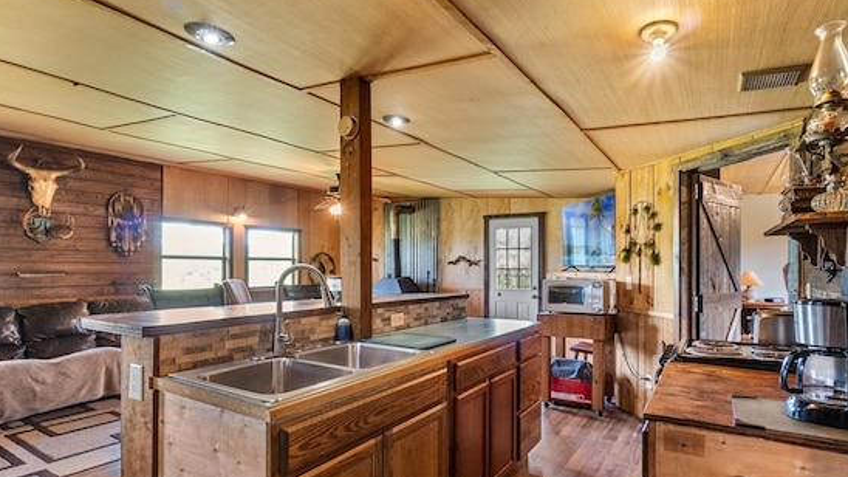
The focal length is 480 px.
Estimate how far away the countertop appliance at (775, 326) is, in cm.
265.2
